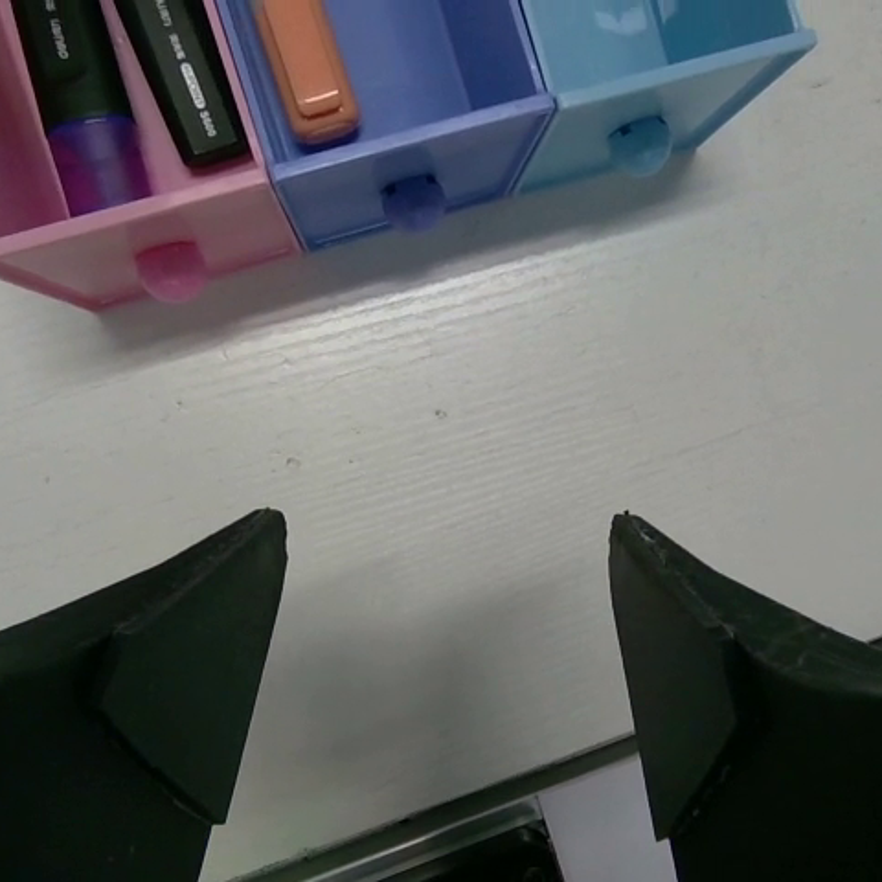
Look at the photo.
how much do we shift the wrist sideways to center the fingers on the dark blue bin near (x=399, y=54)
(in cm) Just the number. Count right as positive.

-2.0

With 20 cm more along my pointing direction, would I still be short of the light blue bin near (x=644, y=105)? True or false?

false

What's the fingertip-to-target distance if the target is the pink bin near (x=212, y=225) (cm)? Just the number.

10.8

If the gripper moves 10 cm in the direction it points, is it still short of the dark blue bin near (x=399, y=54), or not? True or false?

true

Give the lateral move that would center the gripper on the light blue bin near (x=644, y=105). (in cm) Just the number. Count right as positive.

5.3

